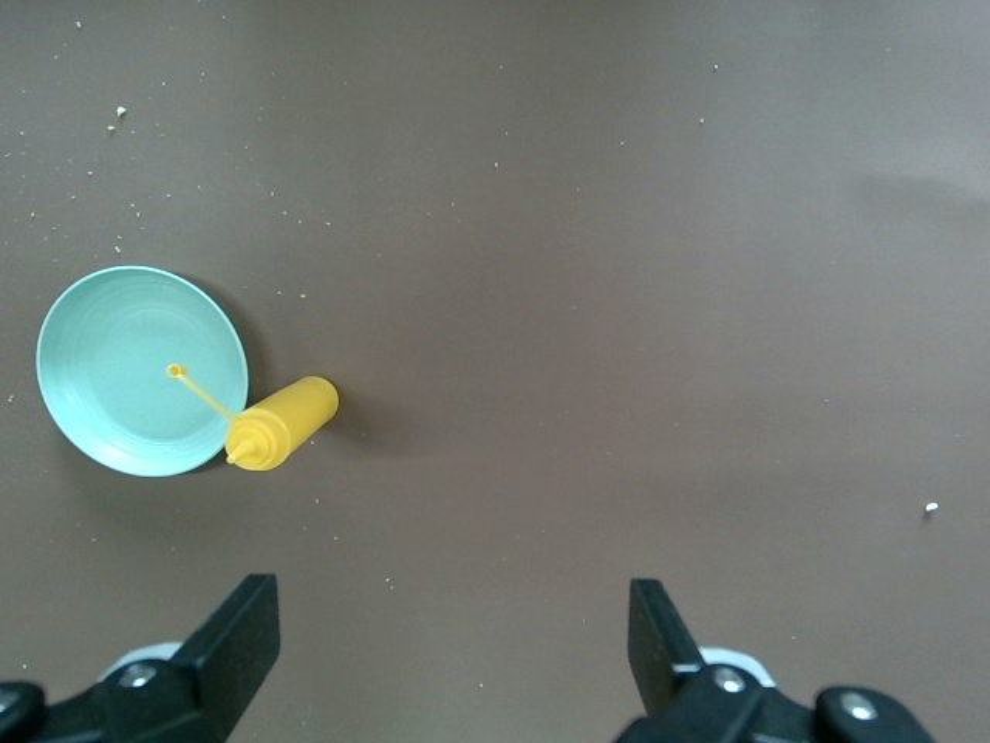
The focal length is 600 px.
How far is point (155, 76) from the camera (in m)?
0.529
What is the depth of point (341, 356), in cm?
56.8
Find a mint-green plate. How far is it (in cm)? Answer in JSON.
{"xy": [138, 373], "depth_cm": 57.0}
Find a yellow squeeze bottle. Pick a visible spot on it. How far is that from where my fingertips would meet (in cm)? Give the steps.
Where the fingertips would meet: pixel (459, 592), depth ~ 16.4 cm
Yellow squeeze bottle: pixel (285, 421), depth ~ 44.7 cm
Ahead = object depth - fingertip depth = 44.7 - 16.4 = 28.3 cm
Right of the fingertips ~ -14.9 cm
Down from the fingertips ~ -2.4 cm
Total distance = sqrt(ahead**2 + right**2 + down**2) = sqrt(28.3**2 + (-14.9)**2 + (-2.4)**2) = 32.1 cm
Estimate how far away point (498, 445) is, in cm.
58.0
